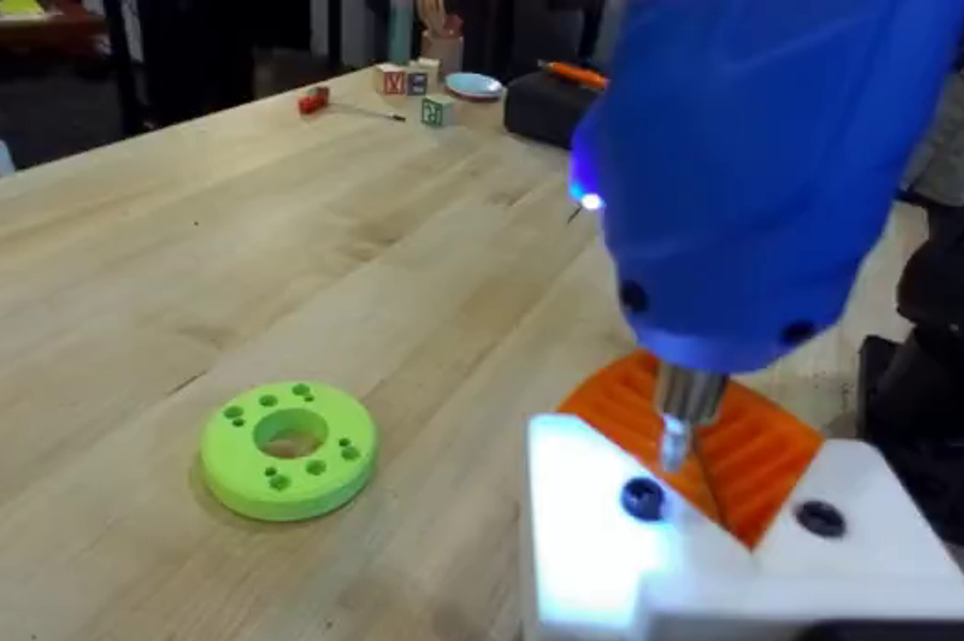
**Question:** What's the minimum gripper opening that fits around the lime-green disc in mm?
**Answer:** About 86 mm

